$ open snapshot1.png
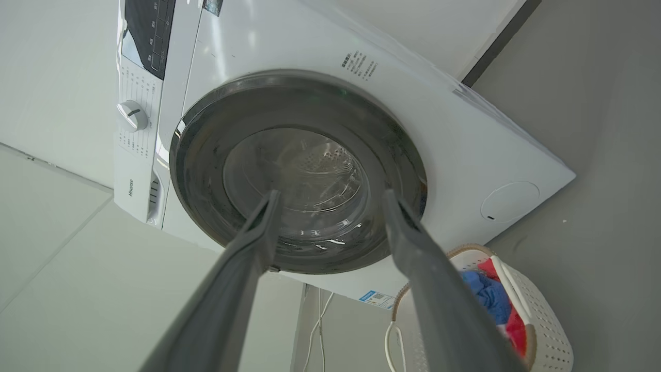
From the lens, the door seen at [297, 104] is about 379 millimetres away.
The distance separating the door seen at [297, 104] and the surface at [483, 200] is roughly 418 millimetres.
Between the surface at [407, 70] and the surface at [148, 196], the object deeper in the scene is the surface at [148, 196].
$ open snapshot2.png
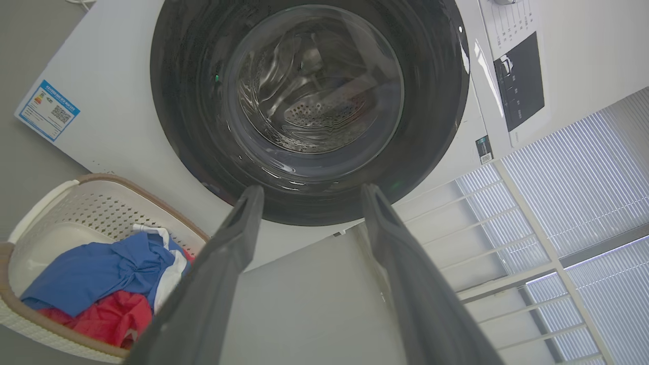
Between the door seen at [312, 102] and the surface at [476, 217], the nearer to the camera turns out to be the door seen at [312, 102].
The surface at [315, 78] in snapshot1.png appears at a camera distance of 355 millimetres.
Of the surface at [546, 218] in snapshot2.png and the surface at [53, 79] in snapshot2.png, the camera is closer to the surface at [53, 79] in snapshot2.png.
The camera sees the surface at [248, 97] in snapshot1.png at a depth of 367 millimetres.
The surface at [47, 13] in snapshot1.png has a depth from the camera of 977 millimetres.
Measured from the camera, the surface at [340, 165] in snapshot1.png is 539 millimetres away.
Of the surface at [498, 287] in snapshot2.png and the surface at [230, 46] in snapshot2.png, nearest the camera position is the surface at [230, 46] in snapshot2.png.
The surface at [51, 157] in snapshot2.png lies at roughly 464 millimetres from the camera.
